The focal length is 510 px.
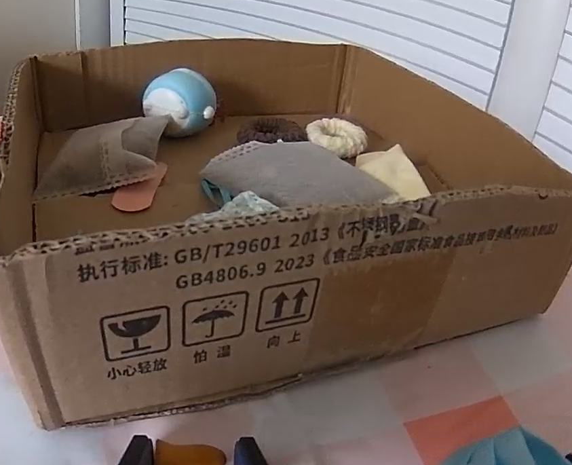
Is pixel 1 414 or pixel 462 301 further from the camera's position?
pixel 462 301

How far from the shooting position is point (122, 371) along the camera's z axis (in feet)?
0.482

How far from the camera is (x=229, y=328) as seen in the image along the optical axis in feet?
0.510

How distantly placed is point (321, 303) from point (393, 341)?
0.048 metres

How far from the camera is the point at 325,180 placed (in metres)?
0.249

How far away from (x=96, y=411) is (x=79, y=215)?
0.111 m

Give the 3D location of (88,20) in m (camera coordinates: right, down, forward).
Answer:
(-0.362, -0.435, 0.884)

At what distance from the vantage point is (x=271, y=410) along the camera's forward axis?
0.588 feet

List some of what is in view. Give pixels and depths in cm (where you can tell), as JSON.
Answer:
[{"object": "pale cloth", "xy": [395, 175], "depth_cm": 27.7}, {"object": "cream hair tie", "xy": [335, 135]}, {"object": "brown hair tie", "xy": [271, 131]}, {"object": "blue round toy", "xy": [180, 101], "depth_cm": 30.9}, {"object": "cardboard box", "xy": [269, 293], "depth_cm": 15.4}]

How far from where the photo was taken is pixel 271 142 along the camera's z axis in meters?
0.310

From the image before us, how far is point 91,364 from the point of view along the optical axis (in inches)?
5.51

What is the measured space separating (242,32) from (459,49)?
0.330 meters

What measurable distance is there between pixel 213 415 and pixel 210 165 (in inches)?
5.73

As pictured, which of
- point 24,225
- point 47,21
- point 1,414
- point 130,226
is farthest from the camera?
point 47,21

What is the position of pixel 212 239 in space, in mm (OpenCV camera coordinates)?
(-19, 2, 133)

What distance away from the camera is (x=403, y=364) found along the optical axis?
0.209 metres

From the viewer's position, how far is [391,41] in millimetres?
540

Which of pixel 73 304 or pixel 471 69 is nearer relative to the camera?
pixel 73 304
